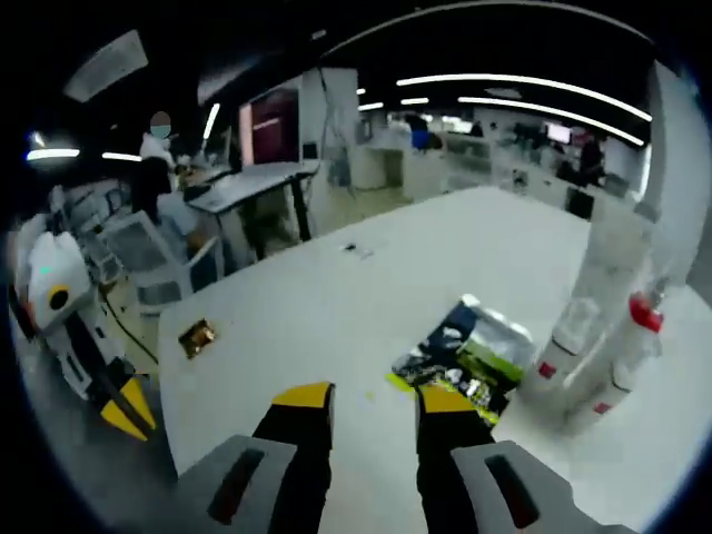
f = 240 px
Is the sachet at (464, 353) set back farther from the camera than the spot at pixel (373, 198)? Reply YES or NO.

NO

The spot at pixel (375, 208): less than 1.4 metres from camera? Reply YES or NO.

NO

Give the depth of the spot at pixel (319, 110) relative to the camera. [m]

3.28 metres

In terms of distance to the camera, which is greater: the spot at pixel (397, 146) or the spot at pixel (288, 274)?

the spot at pixel (397, 146)

distance from camera to the spot at pixel (472, 226)? [m]

0.51 metres

Checking: how far is the spot at pixel (536, 366) from my camera right now? [m]

0.16 metres

